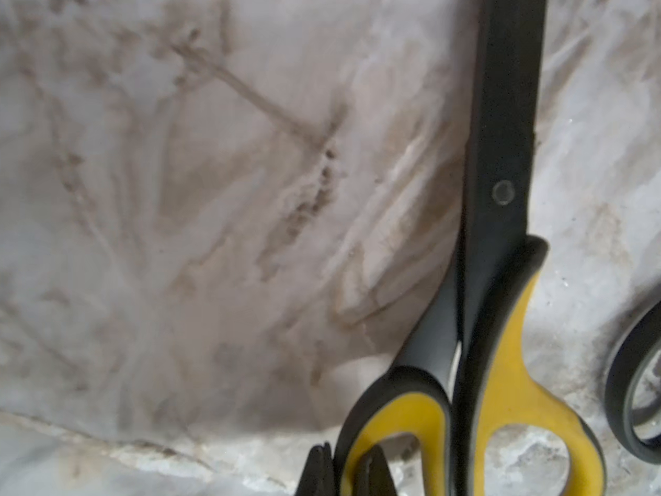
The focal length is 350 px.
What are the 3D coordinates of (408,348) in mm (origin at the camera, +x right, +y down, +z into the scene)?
(19, 23, 84)

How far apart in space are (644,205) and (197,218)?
0.360 feet

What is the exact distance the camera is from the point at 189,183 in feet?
0.25

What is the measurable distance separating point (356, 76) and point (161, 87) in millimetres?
38

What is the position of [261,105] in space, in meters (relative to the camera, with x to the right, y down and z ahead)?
(-0.014, -0.027, 0.072)

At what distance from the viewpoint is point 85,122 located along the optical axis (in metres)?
0.07

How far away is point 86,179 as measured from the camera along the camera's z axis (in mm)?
74

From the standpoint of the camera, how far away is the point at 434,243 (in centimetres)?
8.5

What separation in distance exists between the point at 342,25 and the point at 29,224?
0.07 meters

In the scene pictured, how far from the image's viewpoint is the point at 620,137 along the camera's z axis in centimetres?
8.0

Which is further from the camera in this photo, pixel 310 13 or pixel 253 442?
pixel 253 442

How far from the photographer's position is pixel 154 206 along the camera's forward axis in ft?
0.25

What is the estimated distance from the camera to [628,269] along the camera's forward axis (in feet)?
0.30

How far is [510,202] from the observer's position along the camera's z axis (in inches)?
2.88

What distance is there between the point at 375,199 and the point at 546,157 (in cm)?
4.1

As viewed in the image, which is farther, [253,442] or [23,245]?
[253,442]

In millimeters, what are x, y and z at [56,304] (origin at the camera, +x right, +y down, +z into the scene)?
(-62, 12, 82)

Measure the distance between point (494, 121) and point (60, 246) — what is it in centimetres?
9.4

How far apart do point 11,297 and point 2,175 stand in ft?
0.08

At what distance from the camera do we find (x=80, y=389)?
9.0cm
